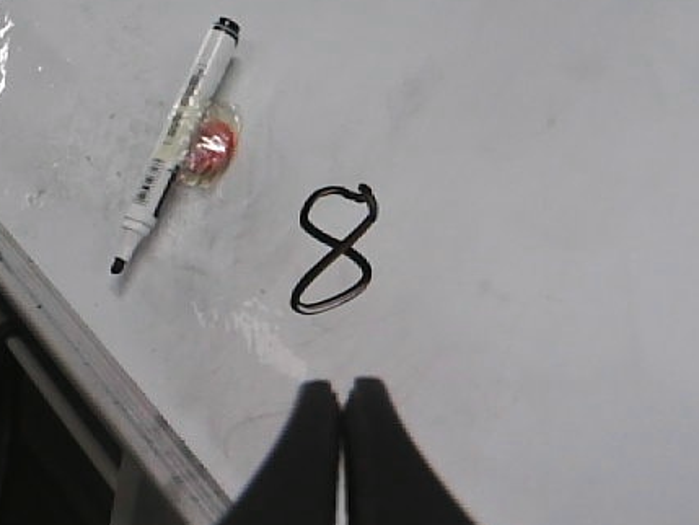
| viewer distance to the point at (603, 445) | 0.279 m |
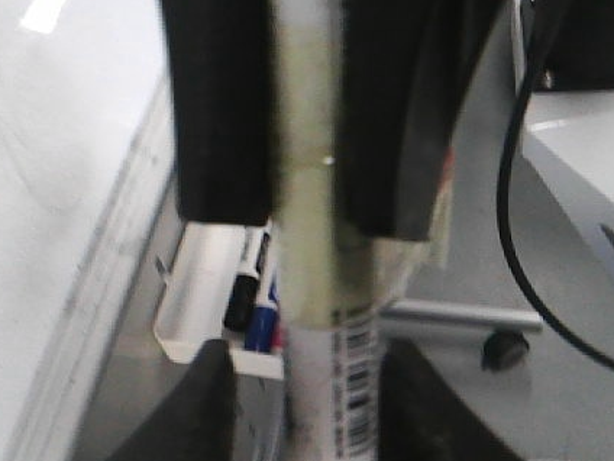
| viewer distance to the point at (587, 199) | 0.398 m |
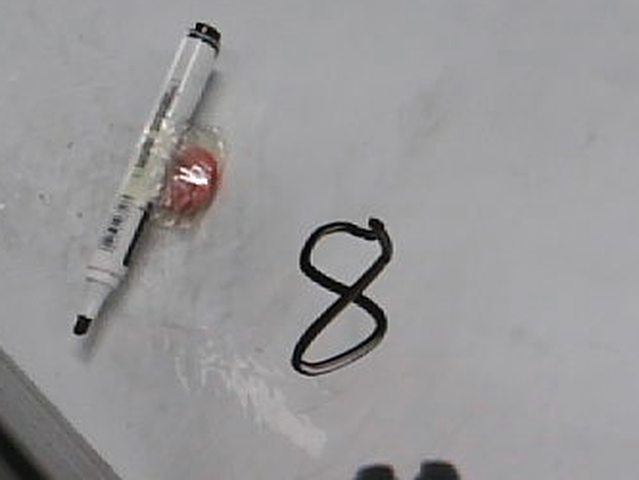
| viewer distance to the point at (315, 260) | 0.362 m |
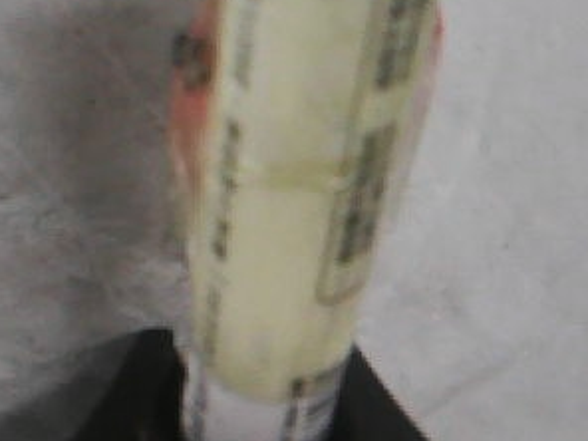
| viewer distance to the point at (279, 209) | 0.077 m |
